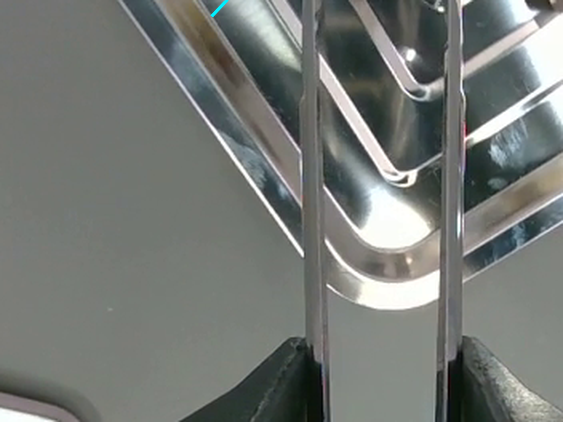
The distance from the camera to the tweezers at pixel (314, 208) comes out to 231 millimetres.
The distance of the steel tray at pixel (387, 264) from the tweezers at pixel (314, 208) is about 36 millimetres.
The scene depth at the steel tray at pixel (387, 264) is 236 millimetres.
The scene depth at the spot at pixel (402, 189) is 232 millimetres.
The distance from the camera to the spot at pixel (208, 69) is 224 millimetres.
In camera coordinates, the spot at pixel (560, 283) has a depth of 235 millimetres.
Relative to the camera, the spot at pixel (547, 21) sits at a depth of 213 millimetres.
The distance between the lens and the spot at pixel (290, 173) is 231 millimetres.
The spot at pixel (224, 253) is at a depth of 245 millimetres.
